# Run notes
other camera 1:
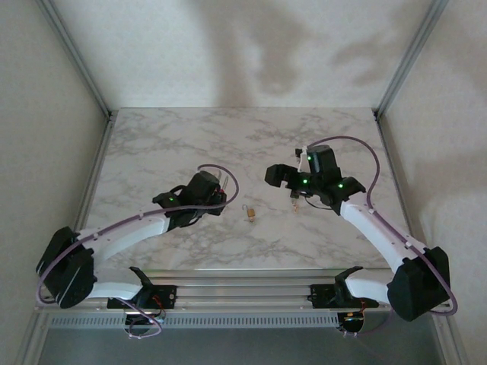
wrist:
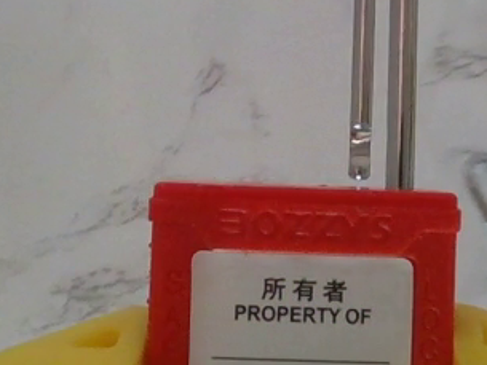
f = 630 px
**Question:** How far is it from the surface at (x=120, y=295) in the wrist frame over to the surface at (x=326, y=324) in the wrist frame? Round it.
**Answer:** 14 cm.

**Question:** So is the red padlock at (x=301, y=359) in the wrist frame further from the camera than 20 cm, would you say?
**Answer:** No.

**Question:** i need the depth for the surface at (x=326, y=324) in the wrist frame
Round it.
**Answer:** 7 cm.

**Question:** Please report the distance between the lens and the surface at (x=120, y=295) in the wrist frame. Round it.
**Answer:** 21 cm.

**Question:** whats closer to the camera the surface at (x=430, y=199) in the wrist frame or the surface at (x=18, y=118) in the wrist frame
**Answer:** The surface at (x=430, y=199) in the wrist frame.

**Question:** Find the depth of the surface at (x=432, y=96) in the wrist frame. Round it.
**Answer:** 22 cm.

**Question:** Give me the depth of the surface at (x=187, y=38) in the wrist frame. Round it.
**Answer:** 22 cm.

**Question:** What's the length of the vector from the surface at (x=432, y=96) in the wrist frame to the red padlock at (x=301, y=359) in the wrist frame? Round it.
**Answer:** 17 cm.

